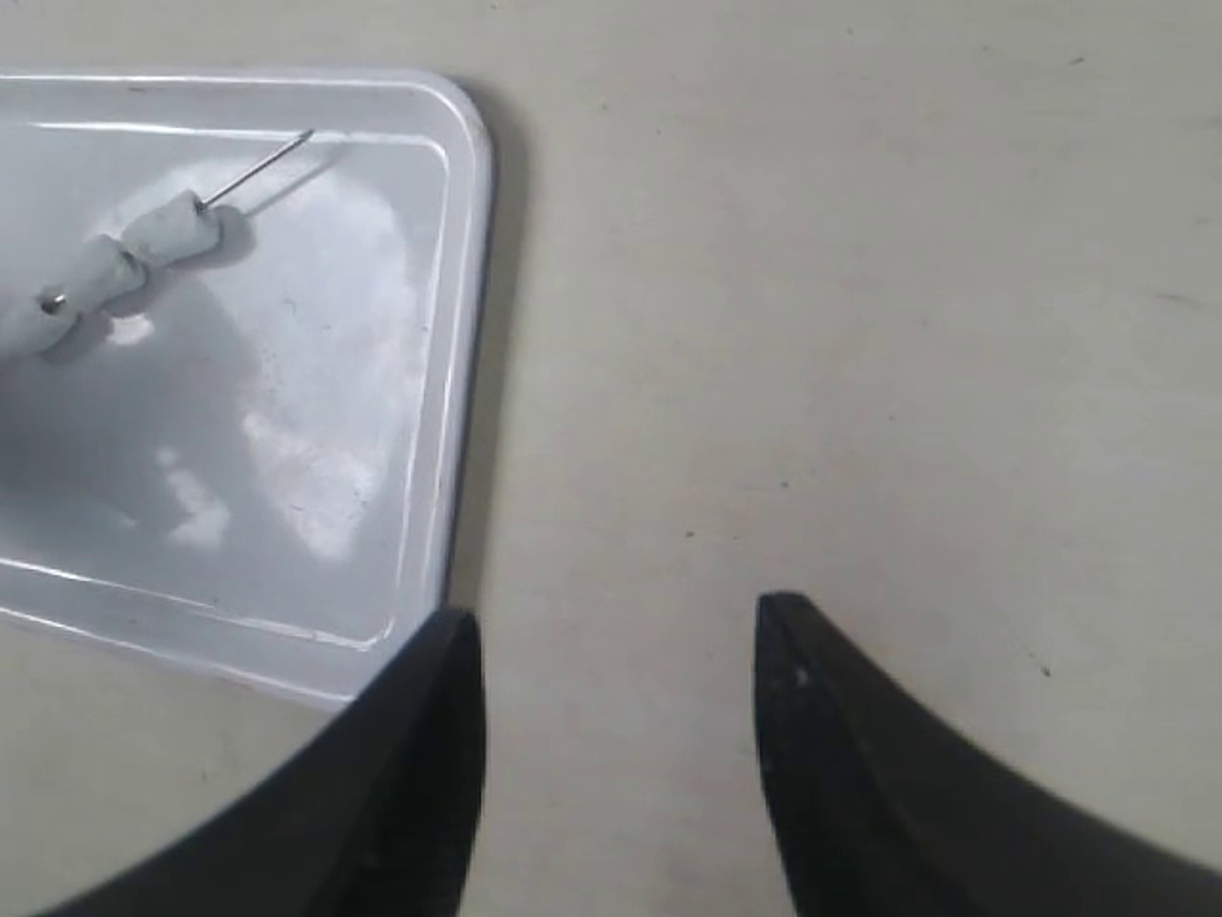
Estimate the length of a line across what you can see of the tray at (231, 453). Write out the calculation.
Actual size ≈ 20.0 cm
Edges: (246, 75), (246, 681)
Size in pixels = 681 − 75 = 606 px
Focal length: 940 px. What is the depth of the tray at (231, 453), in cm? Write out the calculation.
Distance = focal length × actual size ÷ size in pixels = 940 × 20.0 ÷ 606 = 31.0 cm
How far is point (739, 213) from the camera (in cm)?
26.5
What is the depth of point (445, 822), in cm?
9.7
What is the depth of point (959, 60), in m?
0.247
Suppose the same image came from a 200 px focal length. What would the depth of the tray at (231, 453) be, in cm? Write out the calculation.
Distance = focal length × actual size ÷ size in pixels = 200 × 20.0 ÷ 606 = 6.6 cm
